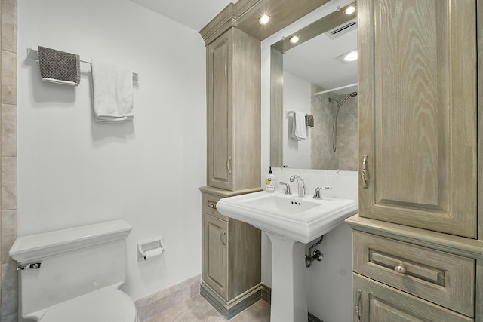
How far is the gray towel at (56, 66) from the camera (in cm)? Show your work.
Opposite edges: (39, 66), (80, 66)
Actual size ≈ 25.0 cm
Size in the image = 80 − 39 = 41 px
Focal length ≈ 210 px
Distance from the camera = focal length × actual size ÷ size in the image = 210 × 25.0 ÷ 41 = 128.0 cm
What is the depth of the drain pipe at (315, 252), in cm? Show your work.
Opposite edges: (323, 235), (306, 267)
Actual size ≈ 25.7 cm
Size in the image = √((323 − 306)² + (267 − 235)²) = 36 px
Distance from the camera = focal length × actual size ÷ size in the image = 210 × 25.7 ÷ 36 = 149.9 cm
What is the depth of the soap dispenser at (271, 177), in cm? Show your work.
Opposite edges: (270, 166), (270, 192)
Actual size ≈ 22.3 cm
Size in the image = 192 − 166 = 26 px
Distance from the camera = focal length × actual size ÷ size in the image = 210 × 22.3 ÷ 26 = 180.1 cm
